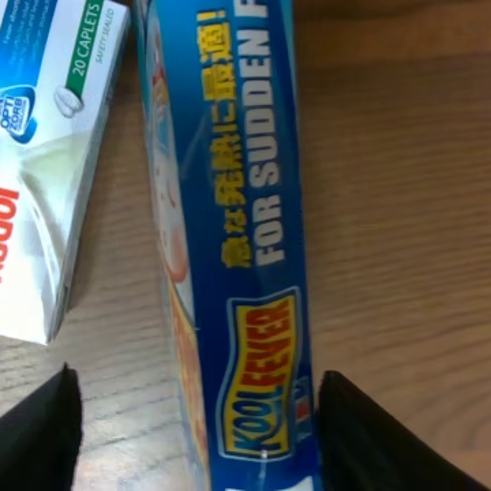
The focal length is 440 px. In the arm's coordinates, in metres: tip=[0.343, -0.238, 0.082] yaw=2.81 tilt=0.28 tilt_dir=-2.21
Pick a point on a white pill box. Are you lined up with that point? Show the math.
White pill box: at (37, 49)
Going straight down, the gripper lands at: (198, 406)
Error right in the picture ≈ -0.047 m
Error up in the picture ≈ 0.087 m
Picture right, in the arm's axes = (cos(yaw), sin(yaw)) = (cos(2.81), sin(2.81)) = (-0.946, 0.326)
Picture up, in the arm's axes = (-sin(yaw), cos(yaw)) = (-0.326, -0.946)
Move = error right · picture right + error up · picture up = -0.047 · (-0.946, 0.326) + 0.087 · (-0.326, -0.946) = (0.016, -0.098) m
Goal = tip + move = (0.343, -0.238) + (0.016, -0.098) = (0.359, -0.336) m
Length of the move = √(0.016² + (-0.098)²) = 0.099 m
Lined up (within 0.02 m)? 0.099 ≥ 0.02, so no
